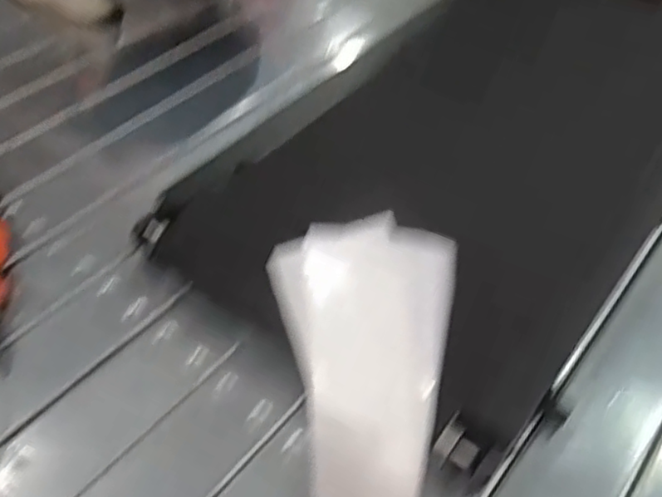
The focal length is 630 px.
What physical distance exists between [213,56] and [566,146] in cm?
70.1

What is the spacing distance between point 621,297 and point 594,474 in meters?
0.24

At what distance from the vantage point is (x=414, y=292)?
14.94 inches

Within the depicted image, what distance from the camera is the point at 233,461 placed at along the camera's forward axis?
623mm

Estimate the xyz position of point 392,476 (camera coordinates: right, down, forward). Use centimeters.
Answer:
(3.5, 12.9, 36.0)

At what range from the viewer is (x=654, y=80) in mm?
1186

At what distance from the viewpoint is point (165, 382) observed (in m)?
0.67

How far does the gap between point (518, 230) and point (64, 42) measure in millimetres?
956

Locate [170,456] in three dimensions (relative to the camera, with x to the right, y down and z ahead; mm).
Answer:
(-160, 207, 621)

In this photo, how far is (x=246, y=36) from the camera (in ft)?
3.84

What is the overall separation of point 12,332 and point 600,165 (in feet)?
3.45

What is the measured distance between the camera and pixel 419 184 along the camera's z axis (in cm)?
125.3

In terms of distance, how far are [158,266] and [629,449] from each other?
1.903 feet

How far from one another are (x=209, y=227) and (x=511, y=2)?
0.81m

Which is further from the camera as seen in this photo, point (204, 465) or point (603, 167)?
point (603, 167)

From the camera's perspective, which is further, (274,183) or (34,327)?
(274,183)

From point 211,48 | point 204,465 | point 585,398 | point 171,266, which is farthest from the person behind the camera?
point 211,48

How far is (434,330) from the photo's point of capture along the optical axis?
0.40 meters

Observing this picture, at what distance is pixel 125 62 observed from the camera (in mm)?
1253

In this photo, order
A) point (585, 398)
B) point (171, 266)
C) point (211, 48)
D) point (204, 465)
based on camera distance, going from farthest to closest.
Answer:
1. point (211, 48)
2. point (171, 266)
3. point (585, 398)
4. point (204, 465)

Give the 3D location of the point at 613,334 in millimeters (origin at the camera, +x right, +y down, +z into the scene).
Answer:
(329, 100, 749)

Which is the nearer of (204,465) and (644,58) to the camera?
(204,465)

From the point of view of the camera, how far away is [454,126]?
1.28 m
